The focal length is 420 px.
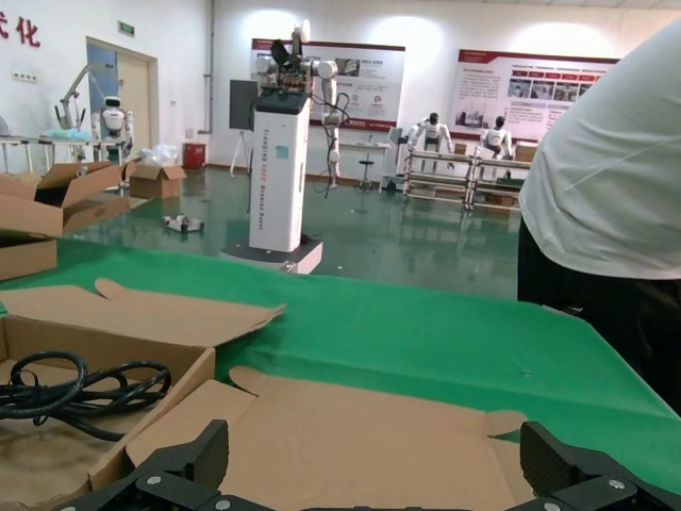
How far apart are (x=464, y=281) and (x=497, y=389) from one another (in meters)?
3.096

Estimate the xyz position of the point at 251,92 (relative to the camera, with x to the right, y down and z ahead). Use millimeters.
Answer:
(-1476, -2687, 6726)

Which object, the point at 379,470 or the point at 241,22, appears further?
the point at 241,22

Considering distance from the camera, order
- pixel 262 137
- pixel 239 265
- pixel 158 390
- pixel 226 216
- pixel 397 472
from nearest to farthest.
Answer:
pixel 397 472, pixel 158 390, pixel 239 265, pixel 262 137, pixel 226 216

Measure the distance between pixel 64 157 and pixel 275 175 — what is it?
153.71 inches

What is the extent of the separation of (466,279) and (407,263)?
54.6 centimetres

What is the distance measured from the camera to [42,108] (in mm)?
4893

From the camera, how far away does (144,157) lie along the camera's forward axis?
222.71 inches

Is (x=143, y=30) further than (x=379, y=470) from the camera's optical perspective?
Yes

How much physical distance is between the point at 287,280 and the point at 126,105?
6.419 meters

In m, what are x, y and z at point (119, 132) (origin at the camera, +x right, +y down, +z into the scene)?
(-2.898, -1.630, 5.371)

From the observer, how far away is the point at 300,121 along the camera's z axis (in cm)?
248.0

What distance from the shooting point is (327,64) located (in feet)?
8.645

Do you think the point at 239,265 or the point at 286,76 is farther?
the point at 286,76

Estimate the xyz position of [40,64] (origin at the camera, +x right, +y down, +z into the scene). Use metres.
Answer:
(-3.524, -2.261, 4.811)

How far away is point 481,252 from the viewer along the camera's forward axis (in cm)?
432.3

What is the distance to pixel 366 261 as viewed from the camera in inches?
147.48

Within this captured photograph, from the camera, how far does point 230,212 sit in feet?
16.201

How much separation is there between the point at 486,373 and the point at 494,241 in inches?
178.32

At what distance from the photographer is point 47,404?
35.7cm

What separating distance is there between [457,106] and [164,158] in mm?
4429

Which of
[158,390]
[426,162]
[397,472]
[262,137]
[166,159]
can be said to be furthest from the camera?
[426,162]

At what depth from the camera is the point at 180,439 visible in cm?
31.4
